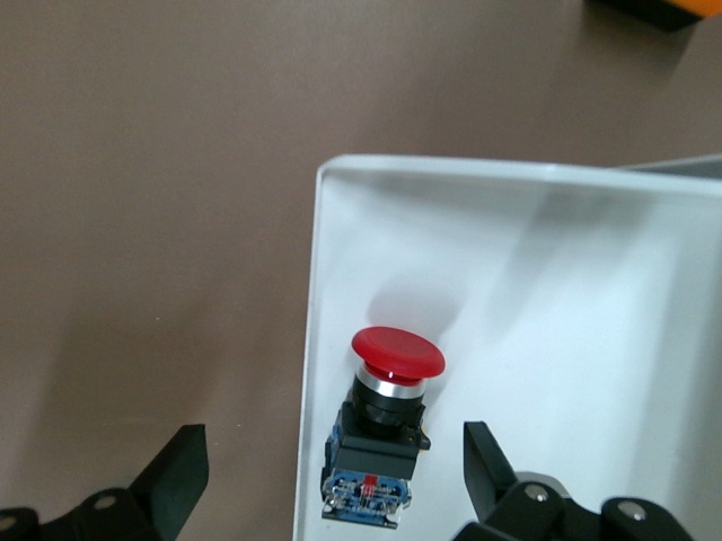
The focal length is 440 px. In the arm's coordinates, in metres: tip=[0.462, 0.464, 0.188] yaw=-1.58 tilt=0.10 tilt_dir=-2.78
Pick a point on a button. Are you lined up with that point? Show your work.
Button: pixel (384, 417)
Going straight down, the gripper lands at: (336, 373)
Offset right in the picture ≈ 0.020 m
Offset up in the picture ≈ -0.005 m
Picture right, in the arm's axes = (cos(yaw), sin(yaw)) = (cos(-1.58), sin(-1.58)) = (-0.009, -1.000)
Picture up, in the arm's axes = (-sin(yaw), cos(yaw)) = (1.000, -0.009)
Move = offset right * picture right + offset up * picture up = 0.020 * (-0.009, -1.000) + (-0.005) * (1.000, -0.009) = (-0.005, -0.020) m
Goal = tip + move = (0.462, 0.464) + (-0.005, -0.020) = (0.457, 0.444) m
Distance to move = sqrt((-0.005)^2 + (-0.020)^2) = 0.021 m
Lined up (within 0.02 m)? 0.021 >= 0.02, so no
